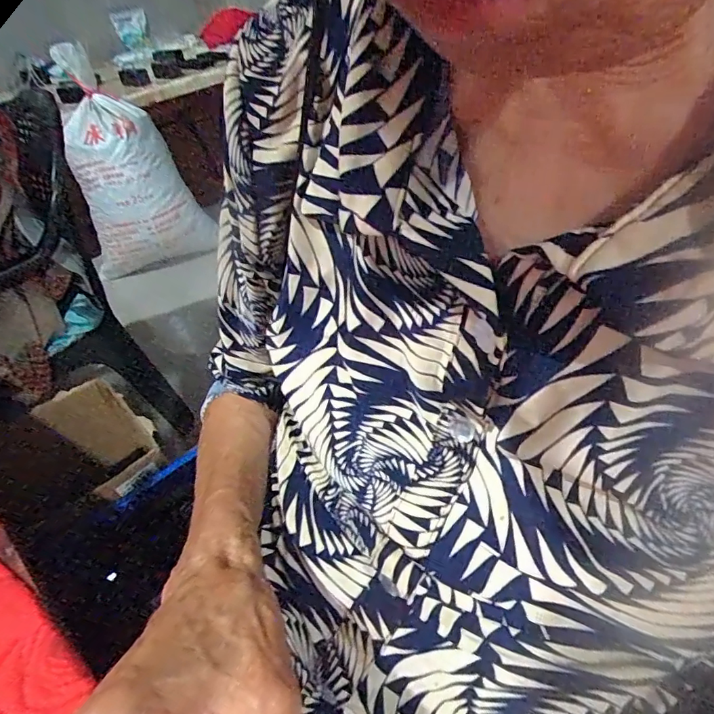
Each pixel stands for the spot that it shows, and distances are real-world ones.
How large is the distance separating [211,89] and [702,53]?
2032mm

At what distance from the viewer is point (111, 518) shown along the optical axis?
2.072ft

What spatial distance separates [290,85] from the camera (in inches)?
8.26

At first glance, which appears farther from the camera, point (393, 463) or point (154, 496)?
point (154, 496)

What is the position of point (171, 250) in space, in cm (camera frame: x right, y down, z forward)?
(-58.4, -33.6, 150.7)

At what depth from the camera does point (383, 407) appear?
0.226 m

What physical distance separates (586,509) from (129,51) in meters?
2.154

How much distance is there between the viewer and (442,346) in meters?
0.195

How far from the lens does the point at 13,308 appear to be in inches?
27.94

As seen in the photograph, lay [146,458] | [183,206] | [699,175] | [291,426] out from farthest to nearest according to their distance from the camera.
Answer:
[183,206] > [146,458] > [291,426] > [699,175]

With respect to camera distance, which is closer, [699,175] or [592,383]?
[699,175]

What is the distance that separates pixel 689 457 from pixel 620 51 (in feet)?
0.421

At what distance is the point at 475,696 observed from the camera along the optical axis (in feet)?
0.707

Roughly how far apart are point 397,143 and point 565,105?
0.050 meters

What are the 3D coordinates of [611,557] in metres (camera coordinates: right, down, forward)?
(0.097, 0.076, 0.183)

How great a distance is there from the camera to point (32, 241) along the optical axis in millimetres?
679

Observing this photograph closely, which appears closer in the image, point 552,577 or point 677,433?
point 677,433

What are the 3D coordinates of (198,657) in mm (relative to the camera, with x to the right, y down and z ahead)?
(-51, 97, 155)

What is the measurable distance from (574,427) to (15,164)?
76.4 centimetres

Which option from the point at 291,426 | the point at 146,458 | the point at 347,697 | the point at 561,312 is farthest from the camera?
the point at 146,458

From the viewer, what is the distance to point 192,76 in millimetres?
1745

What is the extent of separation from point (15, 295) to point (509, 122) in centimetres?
77.5

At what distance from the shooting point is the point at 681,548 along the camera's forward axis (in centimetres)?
17.2
